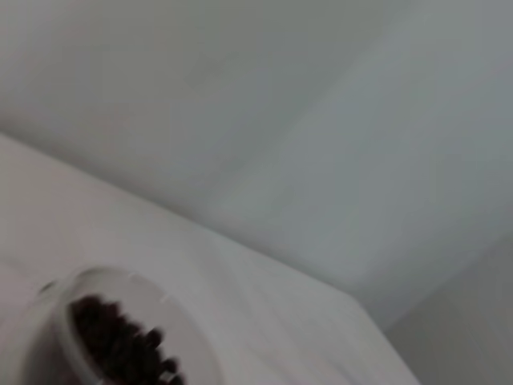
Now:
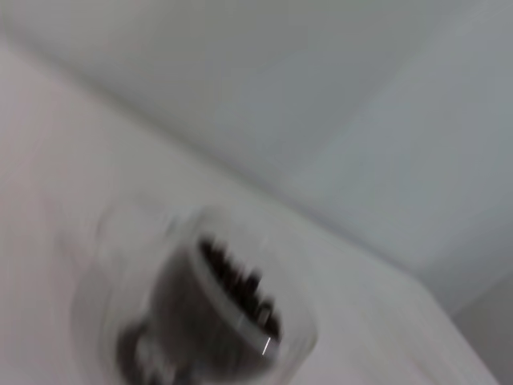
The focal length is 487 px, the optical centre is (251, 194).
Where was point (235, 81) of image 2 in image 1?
[172, 82]
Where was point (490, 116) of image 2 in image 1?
[433, 131]
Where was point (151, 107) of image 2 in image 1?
[76, 105]
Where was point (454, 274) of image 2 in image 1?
[394, 284]
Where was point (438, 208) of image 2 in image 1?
[380, 219]
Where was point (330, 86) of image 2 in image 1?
[274, 93]
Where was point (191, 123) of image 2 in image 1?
[122, 125]
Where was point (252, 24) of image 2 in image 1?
[191, 22]
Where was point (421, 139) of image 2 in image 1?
[365, 150]
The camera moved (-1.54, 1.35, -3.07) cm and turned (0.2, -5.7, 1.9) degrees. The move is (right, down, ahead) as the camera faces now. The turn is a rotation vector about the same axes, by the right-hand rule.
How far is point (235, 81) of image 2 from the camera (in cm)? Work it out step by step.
In image 1: (172, 82)
Lens distortion: small
With the camera's turn undone = (172, 82) rotated by (-0.2, 5.7, -1.9) degrees = (218, 87)
Disparity in x = 218 - 235 = -17 px
Pixels from centre = 218 - 251 = -33 px
Depth = (focal length * move right - pixels from centre * move ahead) / disparity = (487 * (-1.54) - (-33) * (-3.07)) / (-17) = (-749.98 - 101.31) / (-17) = -851.29 / (-17) = 50.1 cm
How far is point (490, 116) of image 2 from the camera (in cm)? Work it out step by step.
In image 1: (433, 131)
Lens distortion: small
With the camera's turn undone = (433, 131) rotated by (-0.2, 5.7, -1.9) degrees = (488, 123)
Disparity in y = 123 - 116 = 7 px, too small to triangulate
Depth by eye ~ 67.9 cm
